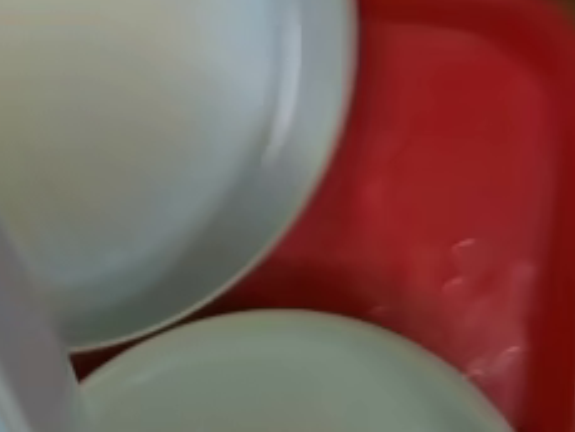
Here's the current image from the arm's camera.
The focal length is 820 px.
lens-to-surface at (448, 365) distance	10.7 in
the surface at (362, 64) depth value	11.2 in
distance from the surface at (445, 194) to the surface at (279, 385)	3.4 in
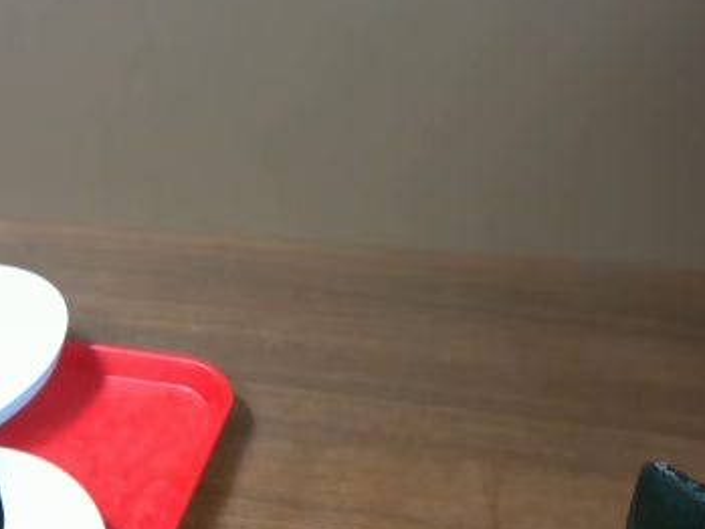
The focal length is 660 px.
lens-to-surface at (43, 67) distance	22.6 in
the surface at (1, 188) depth value	24.8 in
distance from the surface at (483, 388) to the surface at (1, 188)	19.8 in
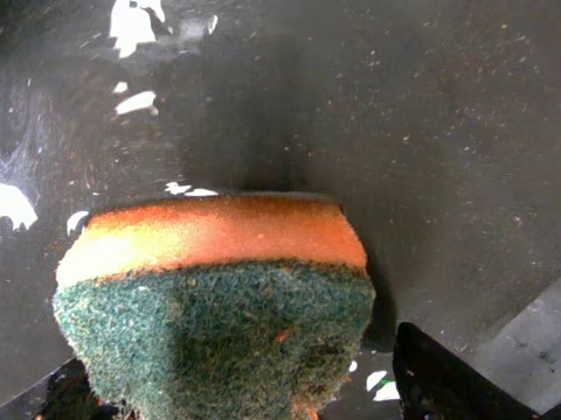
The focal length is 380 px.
lens-to-surface at (556, 48) distance	3.4 in
the surface at (210, 223) depth value	2.9 in
distance from the surface at (556, 48) to the surface at (210, 223)	3.3 in
